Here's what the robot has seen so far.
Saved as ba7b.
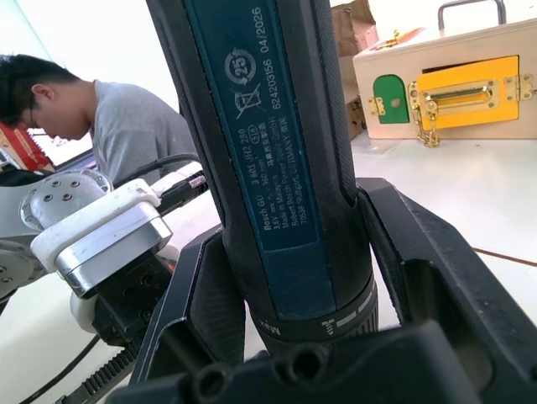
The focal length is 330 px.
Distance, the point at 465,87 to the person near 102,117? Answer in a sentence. A string stretched from the point at 465,87 to the person near 102,117 would measure 82.3 cm.
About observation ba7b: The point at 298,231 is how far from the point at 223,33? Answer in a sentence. As the crow flies, the point at 223,33 to the point at 298,231 is 4.0 cm.
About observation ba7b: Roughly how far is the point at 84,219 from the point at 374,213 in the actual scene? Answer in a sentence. The point at 84,219 and the point at 374,213 sit about 11.3 cm from each other.
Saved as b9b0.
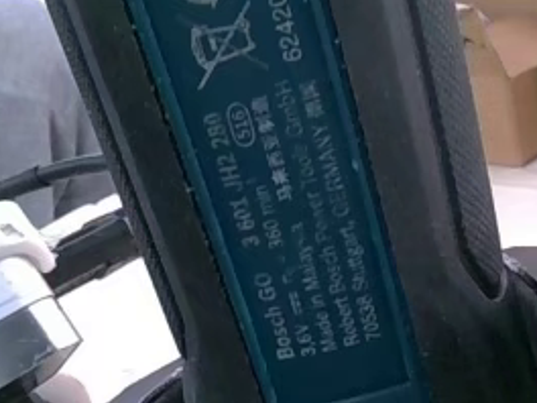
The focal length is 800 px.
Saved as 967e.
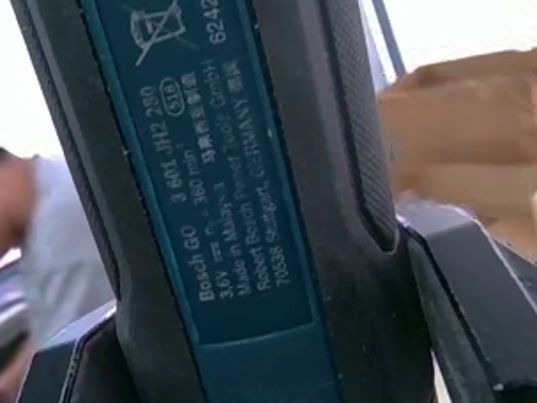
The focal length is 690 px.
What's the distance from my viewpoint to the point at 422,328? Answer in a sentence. The camera is separated from the point at 422,328 by 7.9 cm.
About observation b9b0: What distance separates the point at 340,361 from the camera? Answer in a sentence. The distance from the camera to the point at 340,361 is 6.8 cm.
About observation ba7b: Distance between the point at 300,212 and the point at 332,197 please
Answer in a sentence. Measured in 3D, the distance from the point at 300,212 to the point at 332,197 is 0.7 cm.
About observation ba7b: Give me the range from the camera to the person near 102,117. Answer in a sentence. Relative to the camera, the person near 102,117 sits at a depth of 86.0 cm.
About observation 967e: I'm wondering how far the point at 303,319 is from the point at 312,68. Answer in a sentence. The distance separating the point at 312,68 and the point at 303,319 is roughly 2.4 cm.
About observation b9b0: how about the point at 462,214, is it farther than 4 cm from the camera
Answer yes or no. yes
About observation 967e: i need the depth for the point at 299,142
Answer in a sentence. The point at 299,142 lies at roughly 6.5 cm from the camera.
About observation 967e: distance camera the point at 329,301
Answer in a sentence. The camera is separated from the point at 329,301 by 7.0 cm.
